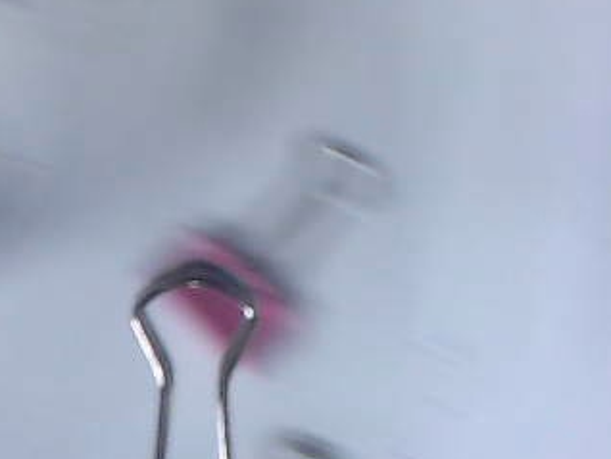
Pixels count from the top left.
### Say how far point column 477, row 29 is from point column 421, row 442. Give it in centimeters.
8.2

### distance from camera to the pink clip at column 231, row 310 (centimeters)?
17.9

### How much distance separates the camera from point column 483, row 273 (centimeters)?
17.3

### Distance of the pink clip at column 231, row 310 relative to point column 439, row 108 (centimeters)?
5.8

### How far from point column 483, row 273 is point column 444, row 304 (centimeters)?
1.0

### From where this photo was taken, how far away is point column 24, row 365 (centimeters)?
18.7

### How far does the camera sit from point column 477, row 29 (centimeters)?
17.2

### Estimate the real-world distance between point column 24, row 365 and point column 323, row 56. Give it in centimeters.
9.1

